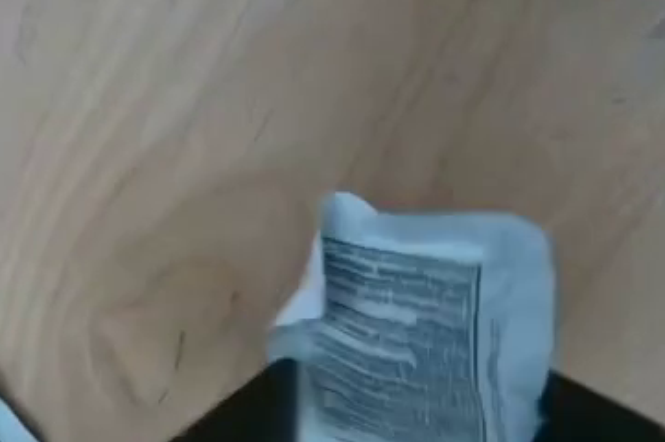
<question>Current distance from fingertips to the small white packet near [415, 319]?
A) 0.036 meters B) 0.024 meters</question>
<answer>B) 0.024 meters</answer>
